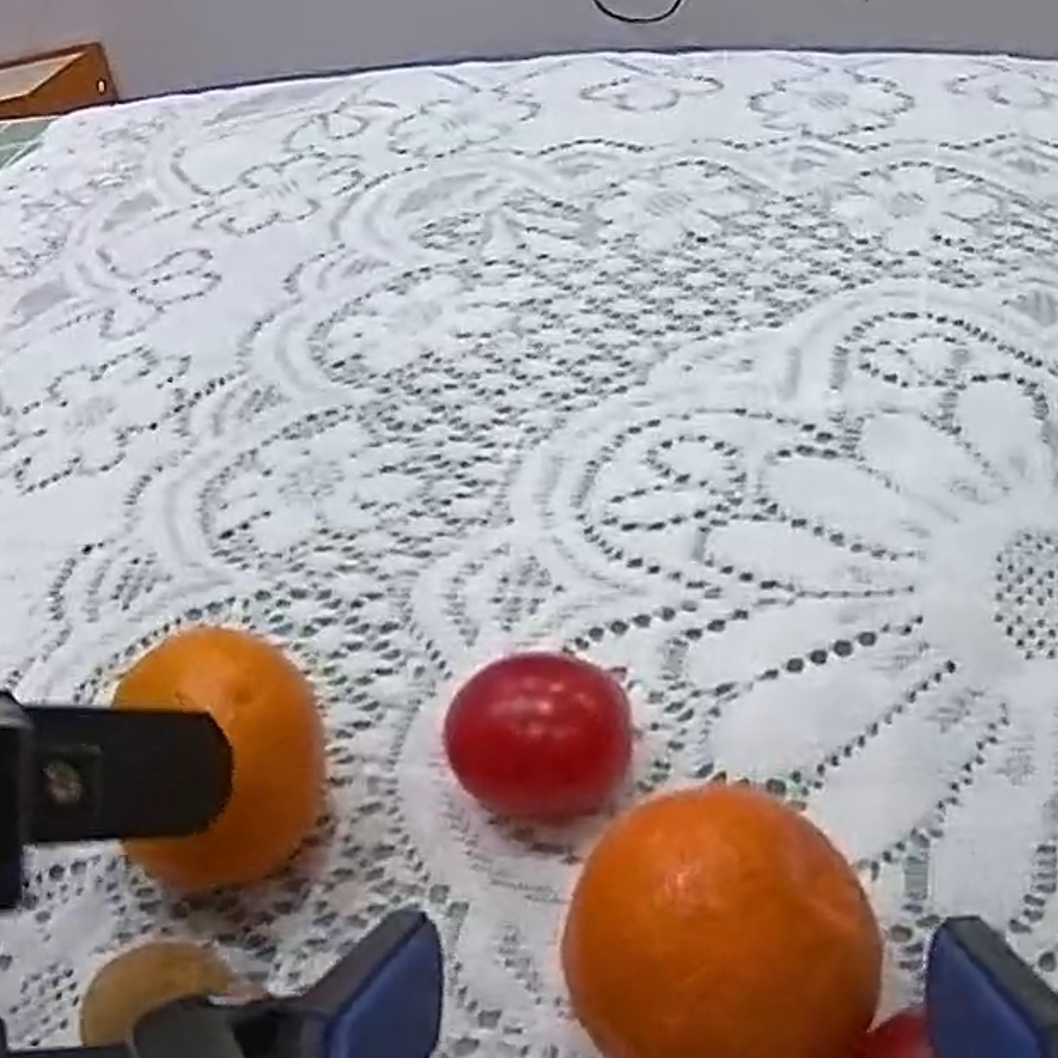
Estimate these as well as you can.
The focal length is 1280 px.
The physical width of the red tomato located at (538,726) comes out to 3.3 centimeters.
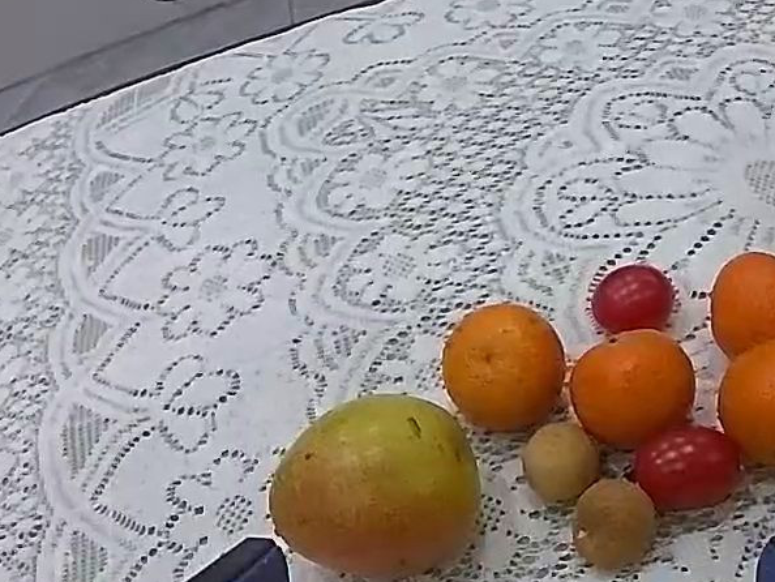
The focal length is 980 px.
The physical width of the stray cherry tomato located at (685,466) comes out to 3.7 centimeters.
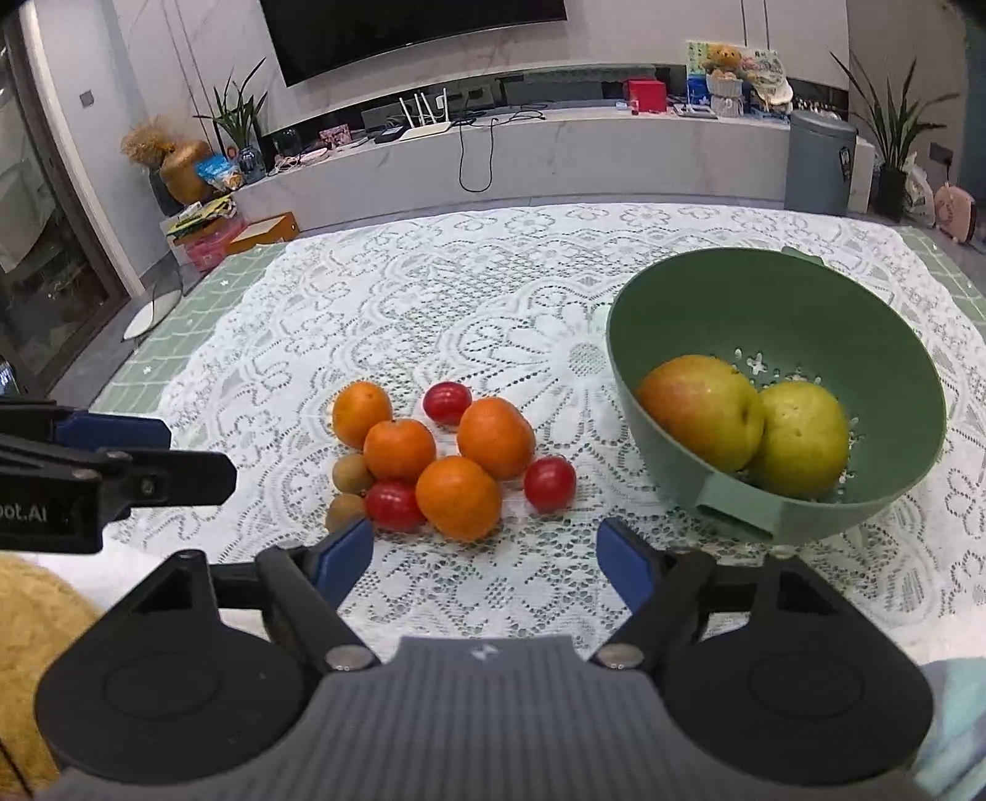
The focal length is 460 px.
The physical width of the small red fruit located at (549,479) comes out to 2.9 centimeters.
